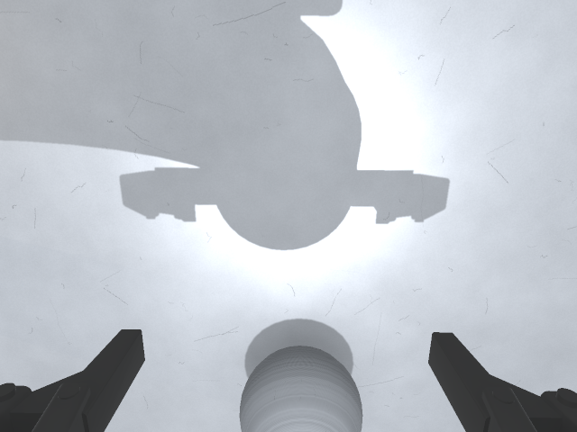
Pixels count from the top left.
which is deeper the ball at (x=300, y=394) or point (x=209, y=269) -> Point (x=209, y=269), it's more distant.
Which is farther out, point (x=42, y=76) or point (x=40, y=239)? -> The farther one is point (x=40, y=239).
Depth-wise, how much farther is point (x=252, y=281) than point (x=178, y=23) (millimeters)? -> I'd say 44 millimetres.
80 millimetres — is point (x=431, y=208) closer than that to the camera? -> no
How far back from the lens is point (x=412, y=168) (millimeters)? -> 193 millimetres or so.
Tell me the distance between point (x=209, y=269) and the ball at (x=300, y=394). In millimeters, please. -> About 83 millimetres, straight-line.
